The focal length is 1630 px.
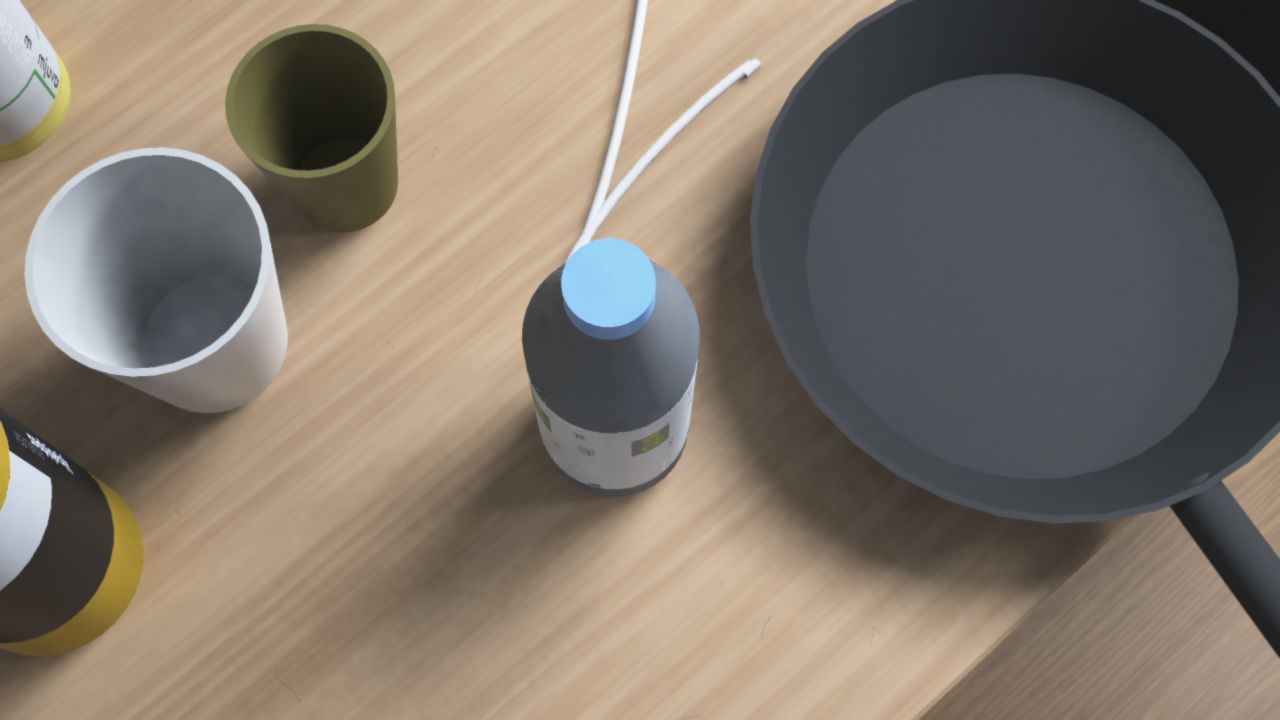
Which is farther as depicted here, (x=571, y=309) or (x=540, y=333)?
(x=540, y=333)

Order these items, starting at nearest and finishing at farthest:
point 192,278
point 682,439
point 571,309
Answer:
point 571,309
point 682,439
point 192,278

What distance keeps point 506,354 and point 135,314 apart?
0.16 m

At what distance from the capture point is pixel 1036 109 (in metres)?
0.72

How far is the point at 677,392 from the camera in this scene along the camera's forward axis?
56.5 centimetres

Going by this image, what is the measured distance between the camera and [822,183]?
71.3cm

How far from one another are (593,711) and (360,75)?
0.28 metres

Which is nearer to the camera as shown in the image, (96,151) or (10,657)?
(10,657)

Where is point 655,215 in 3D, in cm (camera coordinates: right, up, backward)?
(0.7, 6.3, -71.3)

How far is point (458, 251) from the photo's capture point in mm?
708

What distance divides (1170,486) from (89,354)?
0.42 metres

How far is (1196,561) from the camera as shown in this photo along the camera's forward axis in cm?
135.6

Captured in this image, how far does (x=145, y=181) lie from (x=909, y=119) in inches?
12.85

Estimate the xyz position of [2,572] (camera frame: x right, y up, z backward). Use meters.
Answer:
(-0.212, -0.071, -0.543)

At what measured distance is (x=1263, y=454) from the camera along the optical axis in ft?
4.54

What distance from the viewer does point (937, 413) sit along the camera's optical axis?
2.241ft

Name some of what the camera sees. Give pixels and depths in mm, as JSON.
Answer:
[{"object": "bottle", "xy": [612, 368], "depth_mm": 542}]

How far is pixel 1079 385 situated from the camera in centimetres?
68.7
